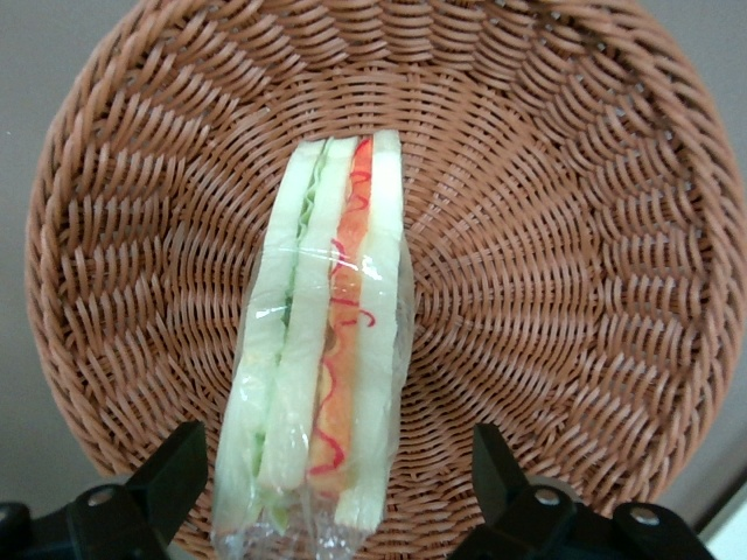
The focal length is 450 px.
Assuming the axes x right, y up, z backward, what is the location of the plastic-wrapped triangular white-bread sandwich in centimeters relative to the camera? [-1.9, -4.2, -12.6]
